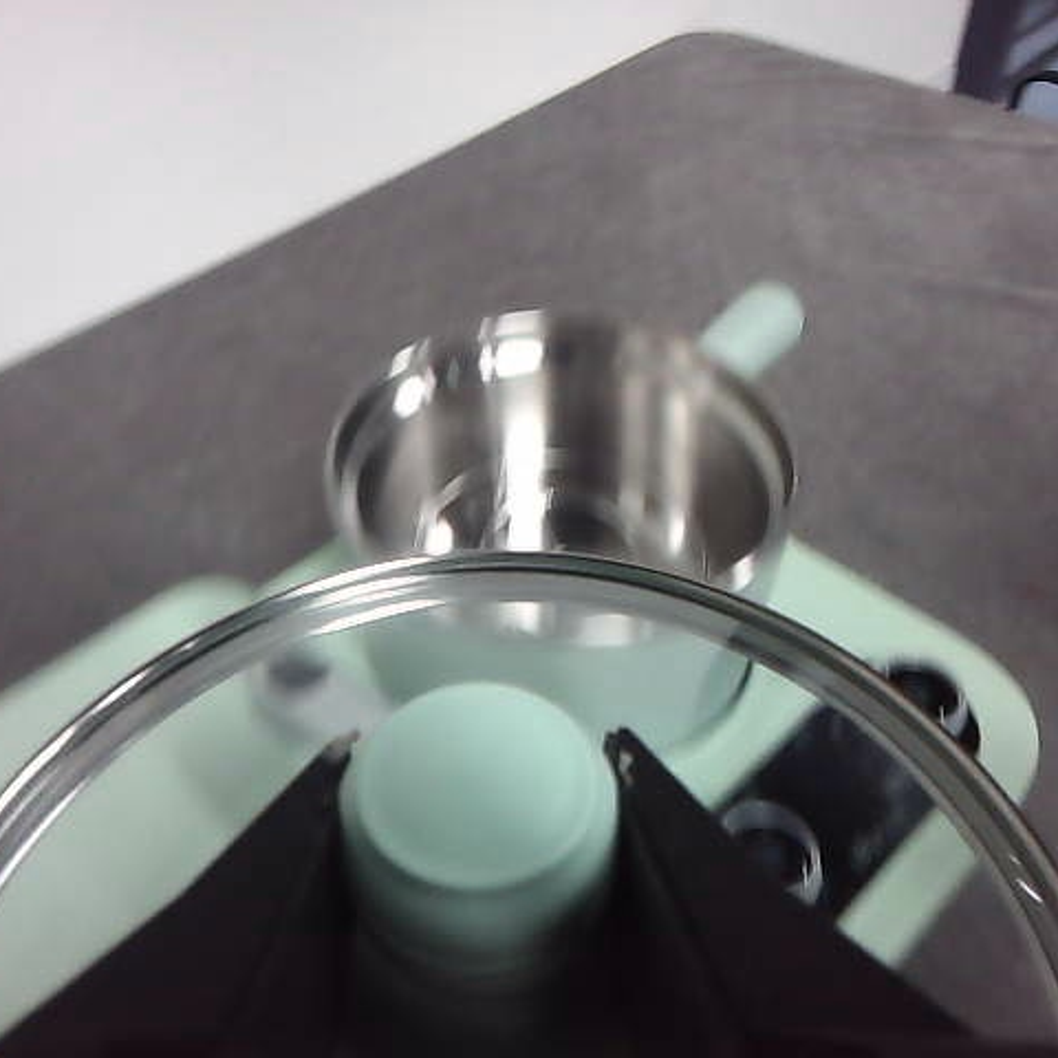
Of the mint-green knob and the lid at (851, 794), the camera is farther from the lid.
The span of the mint-green knob from edge to edge is 0.026 meters.
